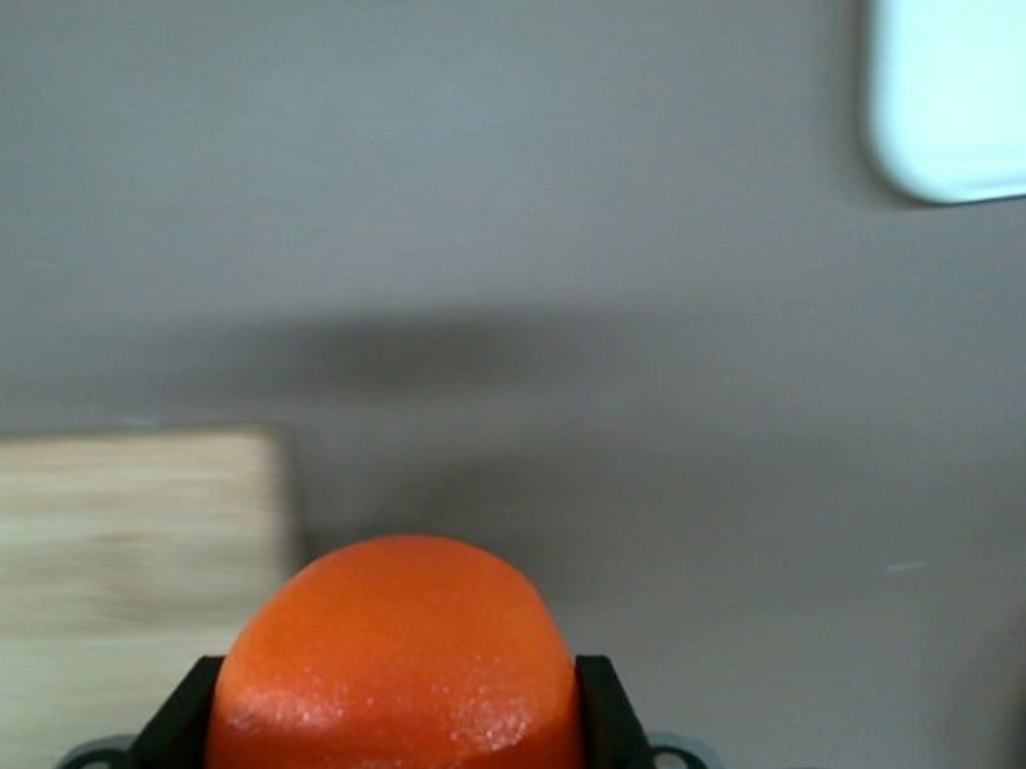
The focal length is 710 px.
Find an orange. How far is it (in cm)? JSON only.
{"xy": [396, 702], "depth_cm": 11.4}
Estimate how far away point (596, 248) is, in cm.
25.1
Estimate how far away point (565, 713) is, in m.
0.126
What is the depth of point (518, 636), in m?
0.131
